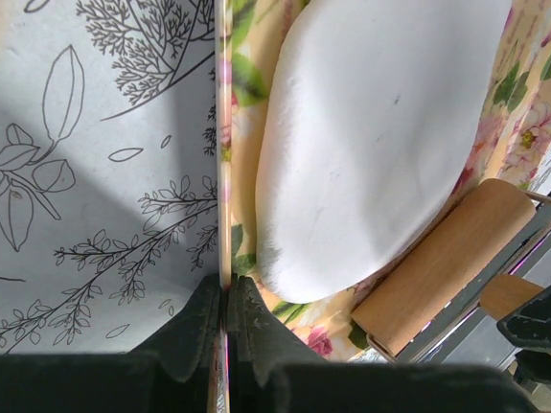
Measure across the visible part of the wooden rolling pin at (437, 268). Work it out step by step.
Physical size ≈ 10.5 cm
Edge pixels: (371, 334), (517, 189)
Apparent size = √((517 - 371)² + (334 - 189)²) = 206 px
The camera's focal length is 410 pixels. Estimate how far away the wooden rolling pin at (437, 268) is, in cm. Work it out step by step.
Depth = focal length × physical size / apparent size = 410 × 10.5 / 206 = 20.9 cm
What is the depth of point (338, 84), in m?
0.113
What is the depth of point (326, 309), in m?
0.204
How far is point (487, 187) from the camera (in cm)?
21.5
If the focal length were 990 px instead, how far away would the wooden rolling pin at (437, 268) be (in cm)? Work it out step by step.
Depth = focal length × physical size / apparent size = 990 × 10.5 / 206 = 50.5 cm
